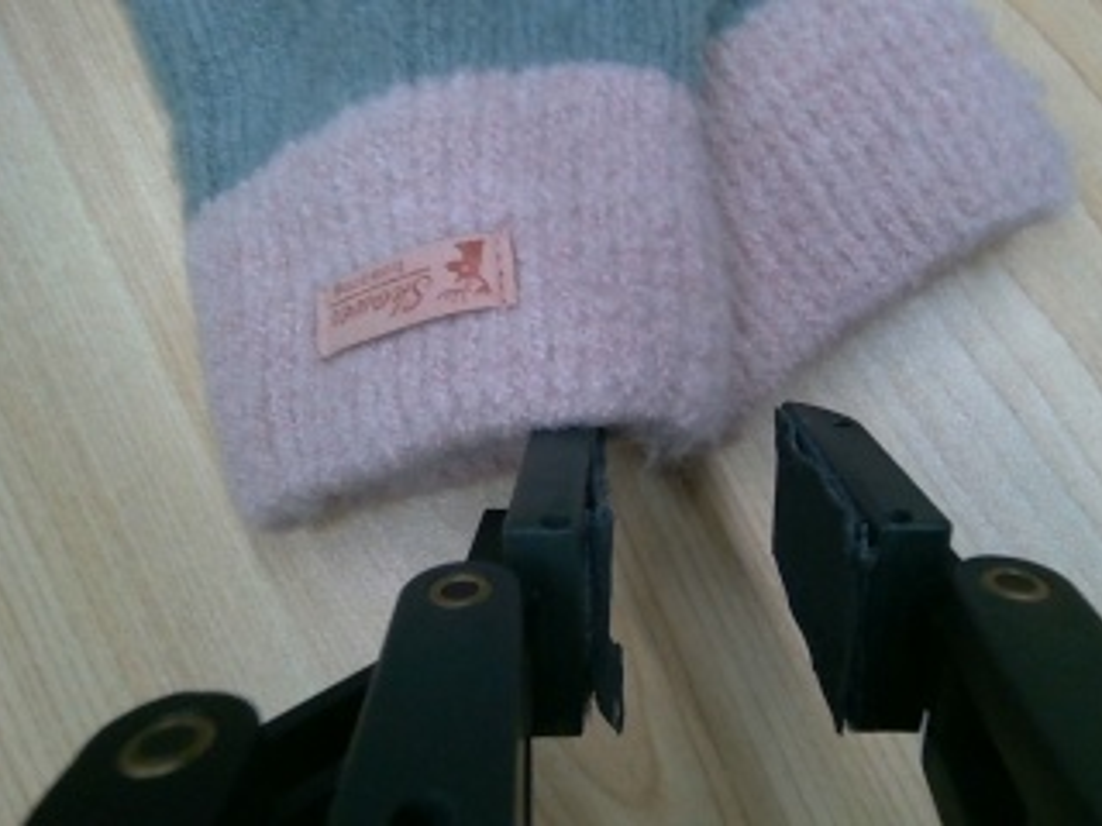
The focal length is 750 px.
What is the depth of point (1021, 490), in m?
0.124
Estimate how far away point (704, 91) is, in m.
0.124
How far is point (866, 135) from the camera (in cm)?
12.4
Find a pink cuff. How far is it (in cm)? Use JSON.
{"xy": [466, 311], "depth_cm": 11.0}
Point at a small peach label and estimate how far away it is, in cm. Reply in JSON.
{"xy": [418, 297], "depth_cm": 11.2}
